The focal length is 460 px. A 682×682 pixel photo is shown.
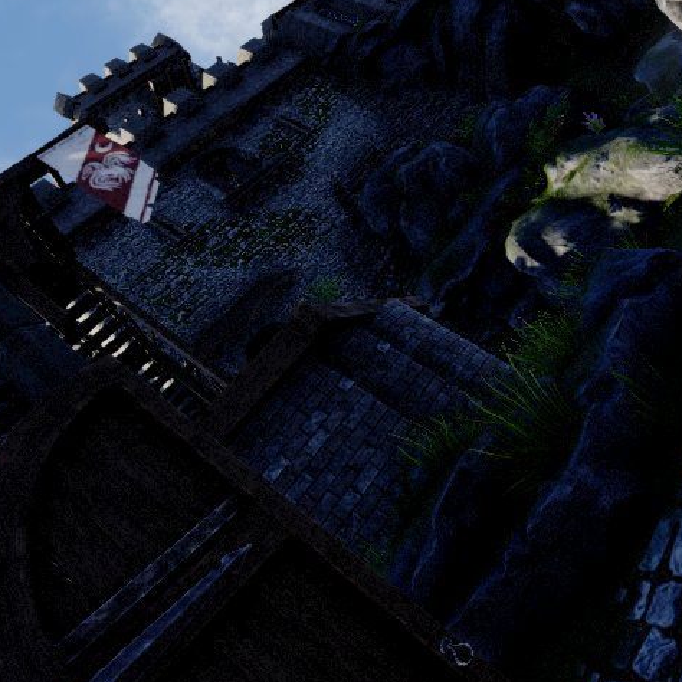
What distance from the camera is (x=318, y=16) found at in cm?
3064

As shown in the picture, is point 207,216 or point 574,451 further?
point 207,216

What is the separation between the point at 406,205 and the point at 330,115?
1115 cm

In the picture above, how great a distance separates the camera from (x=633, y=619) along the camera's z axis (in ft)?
8.97

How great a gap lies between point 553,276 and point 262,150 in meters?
18.4

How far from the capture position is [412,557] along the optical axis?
11.6ft

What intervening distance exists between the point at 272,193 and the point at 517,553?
21.2 m

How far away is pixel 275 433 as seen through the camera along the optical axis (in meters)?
5.77

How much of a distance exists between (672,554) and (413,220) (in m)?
15.7

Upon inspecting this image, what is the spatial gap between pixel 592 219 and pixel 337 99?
782 inches

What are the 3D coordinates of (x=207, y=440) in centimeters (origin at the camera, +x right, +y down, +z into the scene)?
(-74, 56, 252)

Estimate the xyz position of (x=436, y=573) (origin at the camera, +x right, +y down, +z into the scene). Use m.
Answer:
(0.72, 1.75, 3.43)

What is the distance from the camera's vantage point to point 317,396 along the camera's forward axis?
6036mm

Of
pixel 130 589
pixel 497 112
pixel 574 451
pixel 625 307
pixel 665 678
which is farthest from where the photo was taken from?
pixel 497 112

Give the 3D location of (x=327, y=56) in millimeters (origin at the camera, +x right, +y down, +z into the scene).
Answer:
(-823, -16423, 27206)

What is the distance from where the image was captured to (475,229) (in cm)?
1423

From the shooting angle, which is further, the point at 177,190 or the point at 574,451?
the point at 177,190

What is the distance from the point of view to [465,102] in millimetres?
24685

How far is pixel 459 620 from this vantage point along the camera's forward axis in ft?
12.5

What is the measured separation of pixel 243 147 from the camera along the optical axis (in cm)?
2399

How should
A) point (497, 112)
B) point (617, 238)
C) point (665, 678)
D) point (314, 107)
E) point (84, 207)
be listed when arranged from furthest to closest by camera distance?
1. point (314, 107)
2. point (84, 207)
3. point (497, 112)
4. point (617, 238)
5. point (665, 678)

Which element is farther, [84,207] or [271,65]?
[271,65]

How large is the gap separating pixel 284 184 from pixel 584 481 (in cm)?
2171
